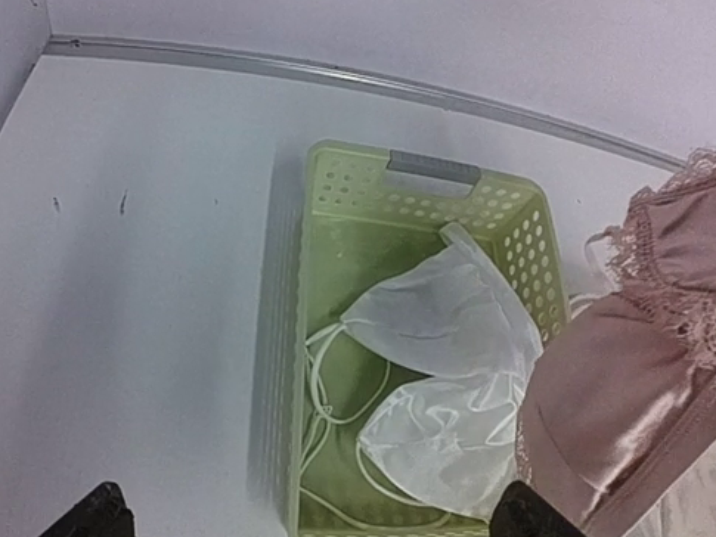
closer one (point (194, 524), point (67, 229)): point (194, 524)
point (337, 353)–point (157, 15) distance: 41.7 centimetres
point (16, 164) to point (577, 65) dist: 63.6 centimetres
point (67, 229) to point (194, 524) dist: 25.8 centimetres
estimated depth of point (557, 58): 54.9 centimetres
distance camera to point (16, 164): 38.6 centimetres
distance to point (157, 15) minus distance to point (337, 353): 9.3 centimetres
depth to point (577, 65): 55.8 centimetres
